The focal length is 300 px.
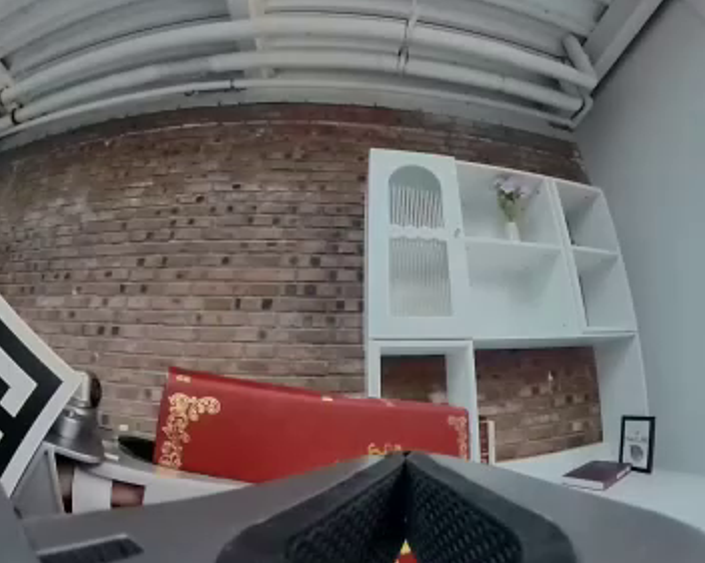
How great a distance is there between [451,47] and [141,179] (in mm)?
1563

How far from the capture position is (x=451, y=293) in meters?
0.833

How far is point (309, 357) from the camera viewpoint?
42.70 inches

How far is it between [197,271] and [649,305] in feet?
5.940

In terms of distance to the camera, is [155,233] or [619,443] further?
[155,233]

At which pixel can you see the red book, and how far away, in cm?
(303,429), 15.2 cm

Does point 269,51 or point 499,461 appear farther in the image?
point 269,51

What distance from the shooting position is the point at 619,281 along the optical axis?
2.926 feet

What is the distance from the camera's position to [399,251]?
0.884 meters

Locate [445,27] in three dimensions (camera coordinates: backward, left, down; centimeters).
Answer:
(-132.6, -44.3, -138.7)

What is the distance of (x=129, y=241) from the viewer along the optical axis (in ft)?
4.066

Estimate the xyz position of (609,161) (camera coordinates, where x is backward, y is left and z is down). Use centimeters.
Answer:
(-123.7, -136.5, -69.4)

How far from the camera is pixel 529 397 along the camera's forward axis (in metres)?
1.014

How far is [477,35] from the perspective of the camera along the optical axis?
52.48 inches

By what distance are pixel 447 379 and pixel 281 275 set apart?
0.735 metres

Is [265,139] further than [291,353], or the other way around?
[265,139]

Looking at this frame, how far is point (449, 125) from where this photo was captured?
151.1 cm

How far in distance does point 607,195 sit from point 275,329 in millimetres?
1774
